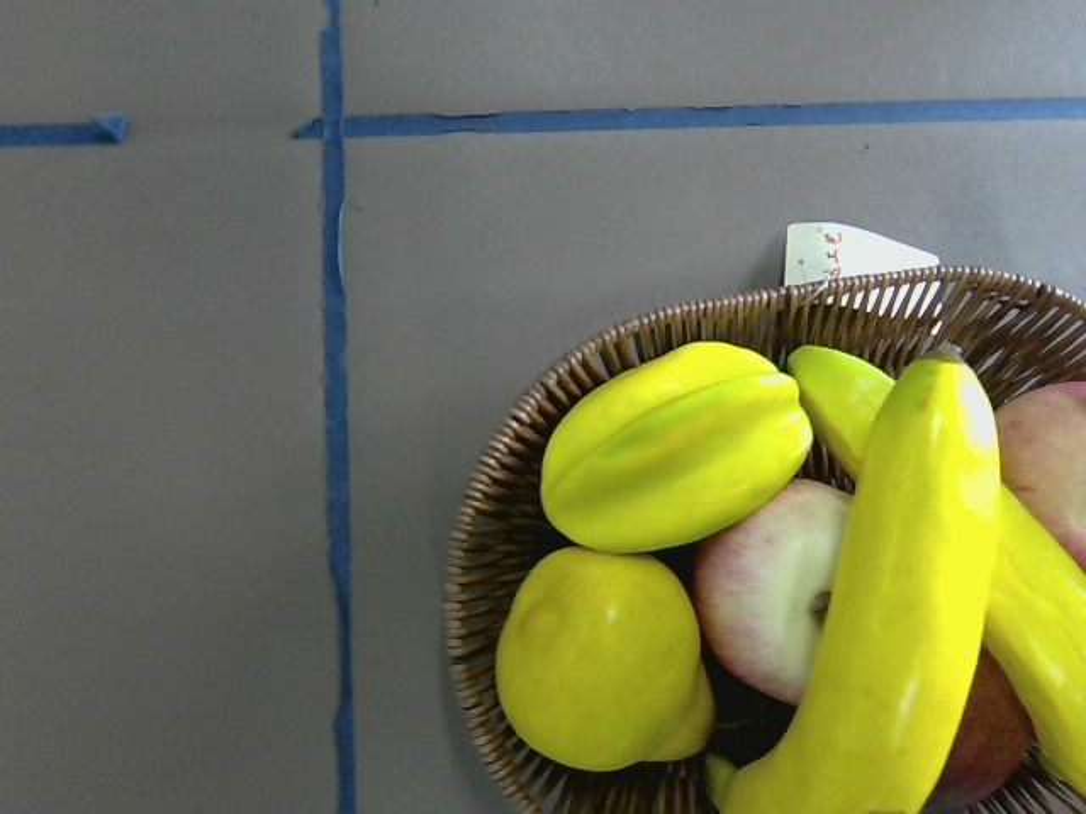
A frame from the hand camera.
(1) In a copy of this image mirrored top-to-bottom, is the ridged yellow star fruit at (681, 445) to the right or left of the pink apple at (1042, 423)?
1. right
2. left
Solution: 2
(2) If a scanner swept across the photo starting from its left edge, which would it reach first, the pink apple or the ridged yellow star fruit at (681, 445)?
1. the ridged yellow star fruit
2. the pink apple
Solution: 1
